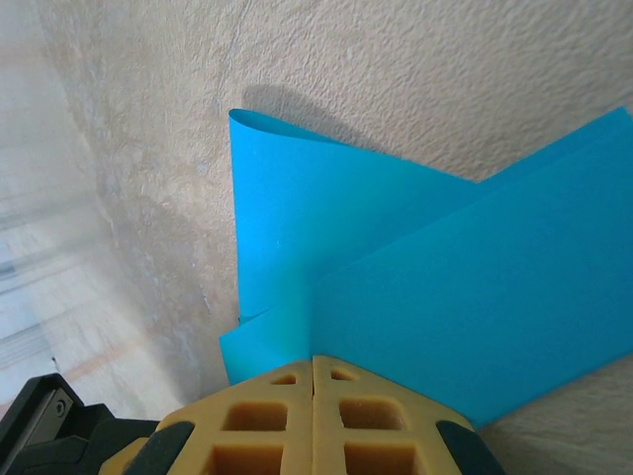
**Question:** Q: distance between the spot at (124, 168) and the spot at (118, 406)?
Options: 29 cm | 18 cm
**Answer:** 29 cm

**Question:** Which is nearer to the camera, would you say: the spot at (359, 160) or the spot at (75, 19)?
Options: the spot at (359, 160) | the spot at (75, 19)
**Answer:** the spot at (359, 160)

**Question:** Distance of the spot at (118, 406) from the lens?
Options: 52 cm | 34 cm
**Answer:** 34 cm

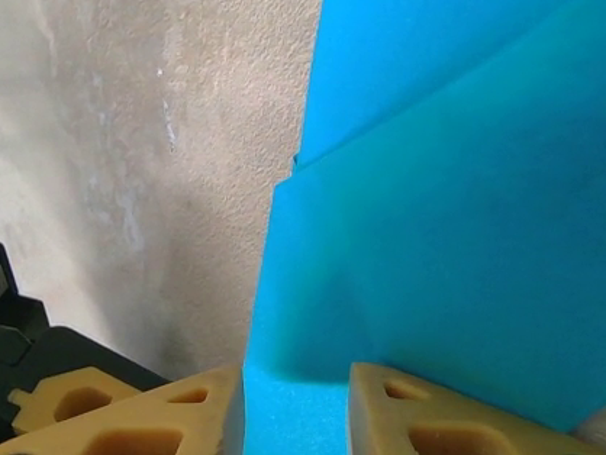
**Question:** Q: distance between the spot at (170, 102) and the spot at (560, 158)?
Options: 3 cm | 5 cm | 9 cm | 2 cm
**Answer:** 9 cm

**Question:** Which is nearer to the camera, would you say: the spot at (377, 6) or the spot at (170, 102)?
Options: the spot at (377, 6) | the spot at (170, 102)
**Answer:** the spot at (377, 6)

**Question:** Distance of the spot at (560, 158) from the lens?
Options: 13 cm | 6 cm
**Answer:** 6 cm

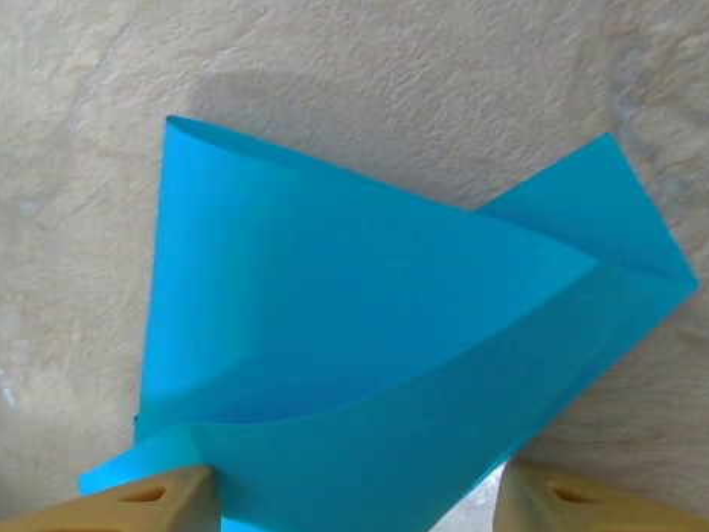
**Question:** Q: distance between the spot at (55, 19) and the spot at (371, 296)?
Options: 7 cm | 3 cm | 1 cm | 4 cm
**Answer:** 7 cm

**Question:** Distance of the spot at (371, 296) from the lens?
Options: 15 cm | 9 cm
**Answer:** 9 cm

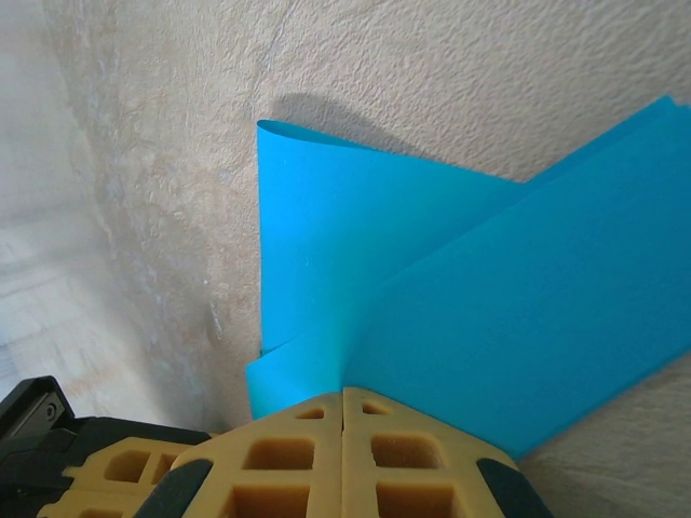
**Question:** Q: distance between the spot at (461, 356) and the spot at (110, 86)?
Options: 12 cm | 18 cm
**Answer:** 12 cm

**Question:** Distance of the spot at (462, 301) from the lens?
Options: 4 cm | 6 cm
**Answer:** 6 cm

